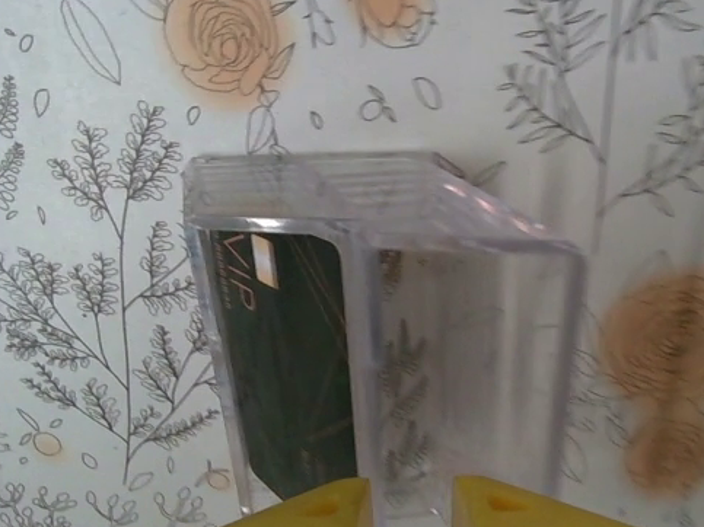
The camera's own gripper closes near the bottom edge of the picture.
The lateral and vertical move bringing the gripper in line with the dark grey card @ (284, 374) is 27 mm to the left and 1 mm up.
The estimated depth of the dark grey card @ (284, 374) from the camera is 125 mm.
